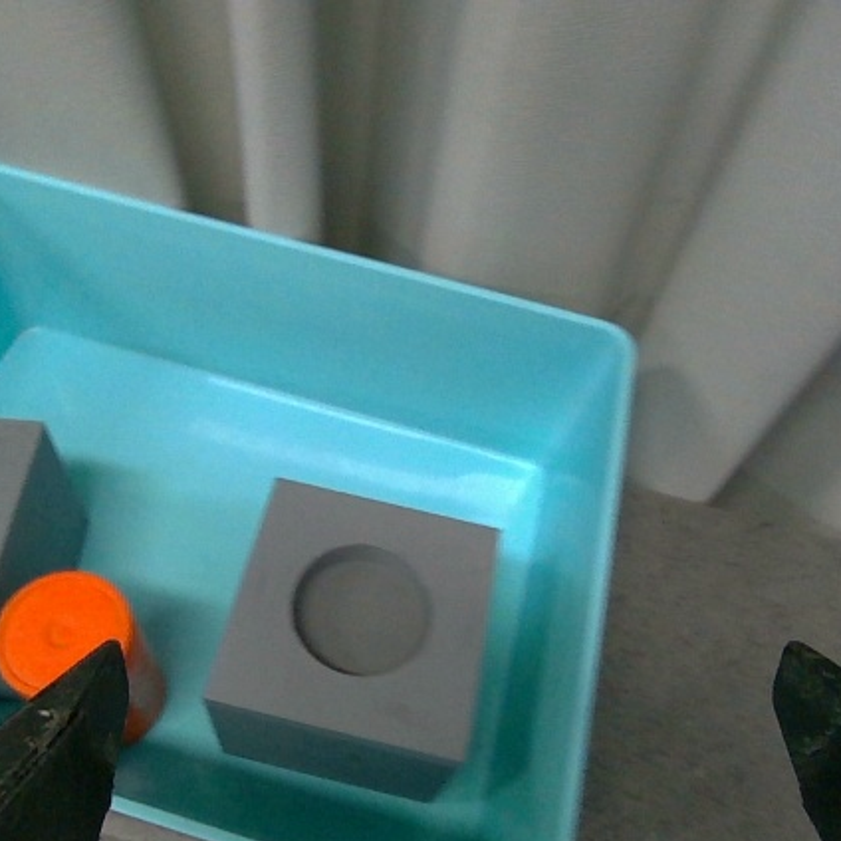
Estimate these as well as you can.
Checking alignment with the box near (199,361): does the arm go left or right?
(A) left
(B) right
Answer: (A) left
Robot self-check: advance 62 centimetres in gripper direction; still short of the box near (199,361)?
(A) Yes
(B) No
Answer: (B) No
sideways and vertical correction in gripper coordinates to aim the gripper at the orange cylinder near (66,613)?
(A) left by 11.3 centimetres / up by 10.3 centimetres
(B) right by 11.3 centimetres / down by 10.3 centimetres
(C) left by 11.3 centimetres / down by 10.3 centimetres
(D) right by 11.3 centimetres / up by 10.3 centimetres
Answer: (C) left by 11.3 centimetres / down by 10.3 centimetres
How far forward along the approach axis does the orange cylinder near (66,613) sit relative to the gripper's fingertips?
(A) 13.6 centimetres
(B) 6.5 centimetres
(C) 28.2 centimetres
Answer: (A) 13.6 centimetres
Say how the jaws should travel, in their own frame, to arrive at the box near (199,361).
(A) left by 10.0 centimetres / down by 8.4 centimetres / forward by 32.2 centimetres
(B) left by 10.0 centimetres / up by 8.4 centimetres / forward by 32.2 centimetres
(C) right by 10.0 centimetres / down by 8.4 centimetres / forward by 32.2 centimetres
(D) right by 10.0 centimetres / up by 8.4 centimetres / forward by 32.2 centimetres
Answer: (A) left by 10.0 centimetres / down by 8.4 centimetres / forward by 32.2 centimetres
